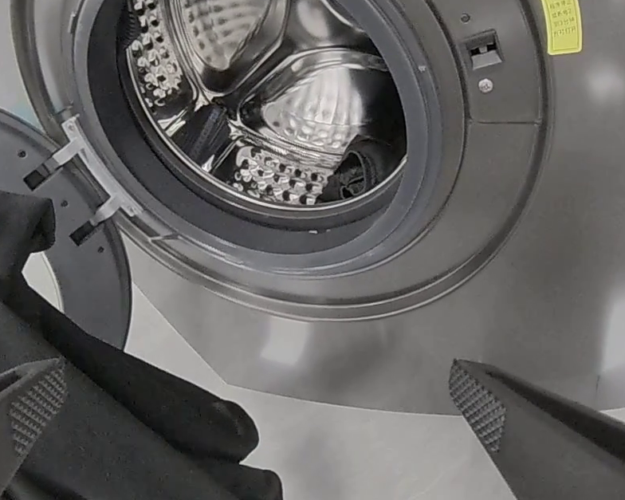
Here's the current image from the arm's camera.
farther from lens, point <219, 249> or point <414, 218> - point <219, 249>
farther from lens, point <532, 72> or point <181, 168> - point <181, 168>
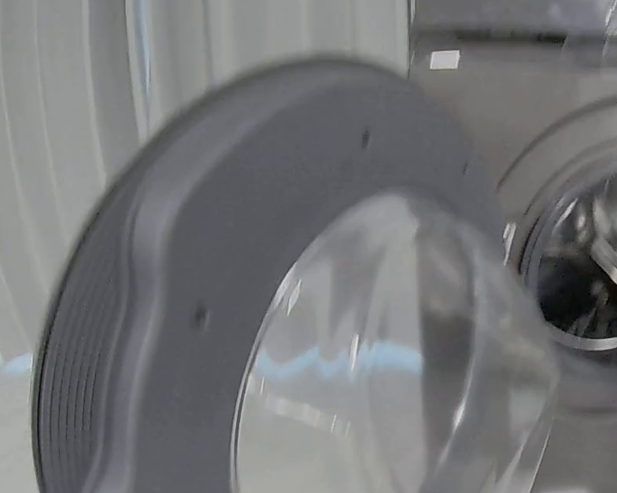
farther from lens, point <253, 435> or point <519, 219> - point <519, 219>
farther from lens, point <278, 185> or point <127, 406> - point <278, 185>
